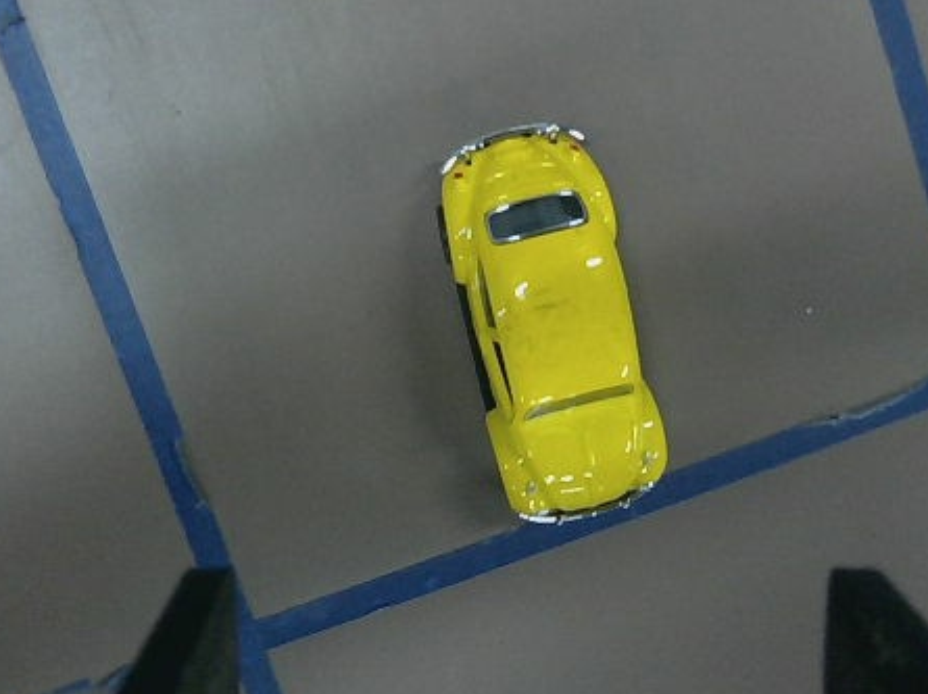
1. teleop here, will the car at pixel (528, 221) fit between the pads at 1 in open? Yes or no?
no
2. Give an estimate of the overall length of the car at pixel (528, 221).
roughly 11.0 cm
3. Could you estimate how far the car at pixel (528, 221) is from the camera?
roughly 25.0 cm
